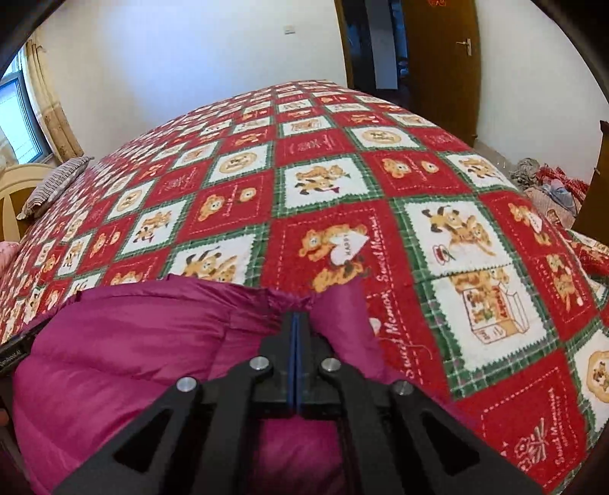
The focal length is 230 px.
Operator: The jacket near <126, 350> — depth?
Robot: 11.1 centimetres.
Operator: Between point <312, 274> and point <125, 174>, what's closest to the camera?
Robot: Point <312, 274>.
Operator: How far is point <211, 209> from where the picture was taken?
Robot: 21.3 centimetres.
